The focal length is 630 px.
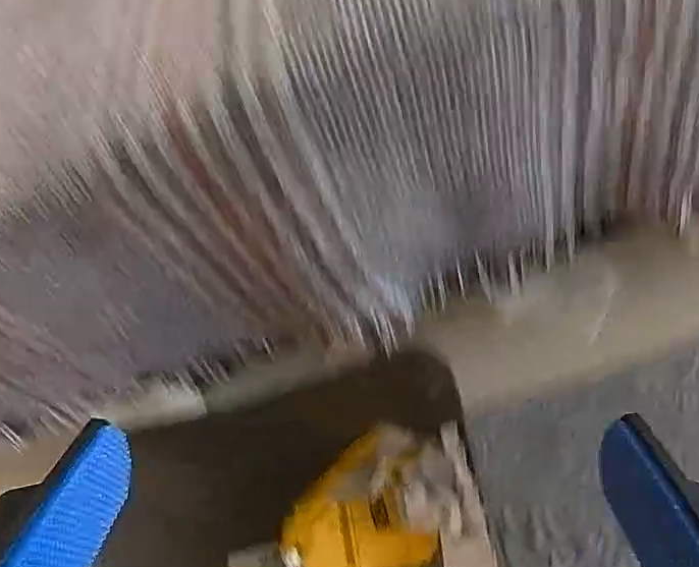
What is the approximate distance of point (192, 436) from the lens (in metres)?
0.332

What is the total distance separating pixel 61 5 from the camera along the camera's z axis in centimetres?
20.3

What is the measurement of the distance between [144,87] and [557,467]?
402 millimetres

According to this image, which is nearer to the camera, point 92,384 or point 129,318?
point 129,318

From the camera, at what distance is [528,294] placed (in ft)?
1.491

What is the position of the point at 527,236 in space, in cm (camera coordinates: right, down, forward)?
(6.5, -1.7, 22.2)

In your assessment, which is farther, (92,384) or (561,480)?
(561,480)

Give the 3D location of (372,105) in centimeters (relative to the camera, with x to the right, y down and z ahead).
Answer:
(0.6, -4.4, 15.1)

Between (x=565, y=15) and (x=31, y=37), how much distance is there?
0.185 m

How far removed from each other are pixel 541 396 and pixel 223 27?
1.285 feet

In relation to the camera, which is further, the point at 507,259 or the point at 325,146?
the point at 507,259

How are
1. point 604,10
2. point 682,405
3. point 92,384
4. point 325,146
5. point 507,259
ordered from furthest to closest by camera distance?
1. point 682,405
2. point 92,384
3. point 507,259
4. point 325,146
5. point 604,10

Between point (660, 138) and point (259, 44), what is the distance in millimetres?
128

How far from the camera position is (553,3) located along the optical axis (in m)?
0.131

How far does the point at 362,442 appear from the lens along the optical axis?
34.4 centimetres

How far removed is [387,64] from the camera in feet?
0.464

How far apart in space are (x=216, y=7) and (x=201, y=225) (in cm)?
6.3

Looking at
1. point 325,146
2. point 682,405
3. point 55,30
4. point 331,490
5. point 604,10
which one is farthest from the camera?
point 682,405

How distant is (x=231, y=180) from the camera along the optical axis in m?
0.165

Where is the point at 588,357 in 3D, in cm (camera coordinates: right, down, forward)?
(17.3, 5.5, 43.0)

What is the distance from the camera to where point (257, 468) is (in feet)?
1.193

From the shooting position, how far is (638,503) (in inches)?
3.59

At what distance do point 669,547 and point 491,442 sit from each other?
0.400m
